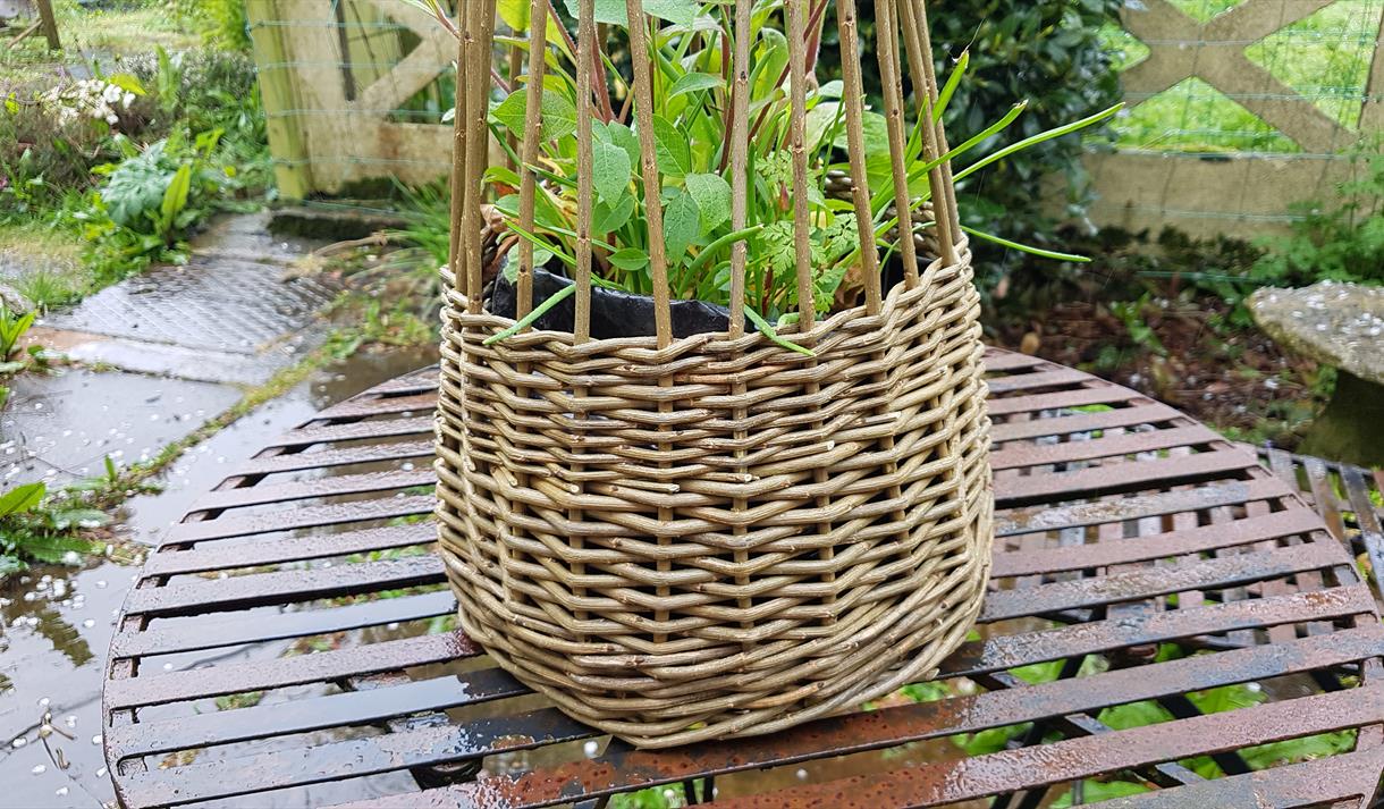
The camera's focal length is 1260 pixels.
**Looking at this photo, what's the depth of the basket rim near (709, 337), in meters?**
0.632 m

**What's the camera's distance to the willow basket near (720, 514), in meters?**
0.643 m

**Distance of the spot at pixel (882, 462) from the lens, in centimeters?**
66.8 cm

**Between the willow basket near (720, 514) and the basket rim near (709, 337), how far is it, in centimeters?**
9.0 cm

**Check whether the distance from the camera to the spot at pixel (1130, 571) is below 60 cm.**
no

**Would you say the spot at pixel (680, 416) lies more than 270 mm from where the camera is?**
yes

